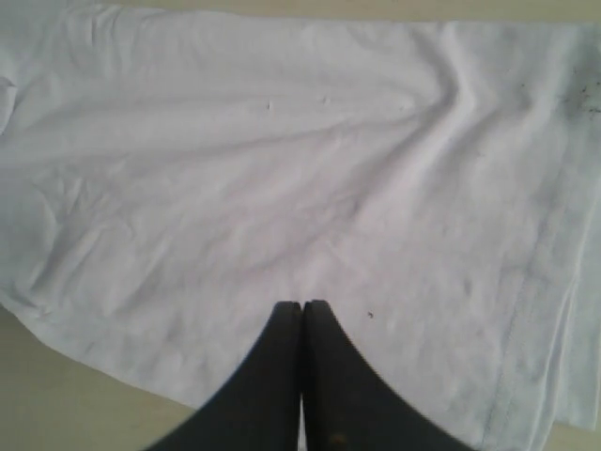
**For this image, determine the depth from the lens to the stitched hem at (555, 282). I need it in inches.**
about 10 in

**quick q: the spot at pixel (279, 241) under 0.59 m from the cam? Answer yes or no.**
yes

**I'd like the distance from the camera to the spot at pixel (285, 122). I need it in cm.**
about 29 cm

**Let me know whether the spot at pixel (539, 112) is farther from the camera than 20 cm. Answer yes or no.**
yes

